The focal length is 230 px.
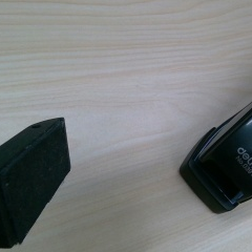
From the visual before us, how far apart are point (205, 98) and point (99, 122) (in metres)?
0.097

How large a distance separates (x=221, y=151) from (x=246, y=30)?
187mm

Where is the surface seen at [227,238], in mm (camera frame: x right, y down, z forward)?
(72, 81, 153)

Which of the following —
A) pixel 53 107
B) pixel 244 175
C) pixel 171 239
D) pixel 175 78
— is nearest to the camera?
pixel 244 175

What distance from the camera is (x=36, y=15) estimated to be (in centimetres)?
20.6

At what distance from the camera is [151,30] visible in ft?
0.726

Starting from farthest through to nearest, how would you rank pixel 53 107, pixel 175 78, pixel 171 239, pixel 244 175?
pixel 175 78 > pixel 53 107 > pixel 171 239 > pixel 244 175

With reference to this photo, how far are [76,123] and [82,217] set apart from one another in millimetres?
65

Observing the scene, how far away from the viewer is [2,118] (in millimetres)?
168

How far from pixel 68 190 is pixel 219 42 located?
0.203 metres

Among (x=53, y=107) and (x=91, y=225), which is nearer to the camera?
(x=91, y=225)

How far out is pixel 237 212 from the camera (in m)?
0.162

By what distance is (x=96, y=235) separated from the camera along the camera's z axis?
0.480 ft

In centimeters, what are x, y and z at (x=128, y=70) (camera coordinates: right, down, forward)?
(0.3, -4.7, 19.8)

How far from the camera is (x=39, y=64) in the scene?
188 mm

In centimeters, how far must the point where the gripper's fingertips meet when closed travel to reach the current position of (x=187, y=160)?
6.3

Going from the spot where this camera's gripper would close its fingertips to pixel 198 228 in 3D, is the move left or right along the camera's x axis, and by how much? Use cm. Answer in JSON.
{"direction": "right", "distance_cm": 2.2}

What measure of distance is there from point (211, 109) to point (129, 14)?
0.123 meters

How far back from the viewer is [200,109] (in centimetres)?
19.3

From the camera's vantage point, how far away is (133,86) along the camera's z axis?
0.633 feet

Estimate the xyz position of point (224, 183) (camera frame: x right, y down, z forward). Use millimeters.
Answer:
(67, 39, 147)

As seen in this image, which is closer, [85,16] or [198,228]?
[198,228]

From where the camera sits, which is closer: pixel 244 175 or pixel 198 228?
pixel 244 175

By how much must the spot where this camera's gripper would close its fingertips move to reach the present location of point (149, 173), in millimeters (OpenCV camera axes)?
(-11, 33, 57)

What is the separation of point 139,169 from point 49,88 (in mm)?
90

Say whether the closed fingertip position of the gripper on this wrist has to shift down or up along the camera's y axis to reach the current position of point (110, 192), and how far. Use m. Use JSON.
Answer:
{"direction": "down", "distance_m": 0.043}

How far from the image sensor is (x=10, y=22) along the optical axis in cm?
19.9
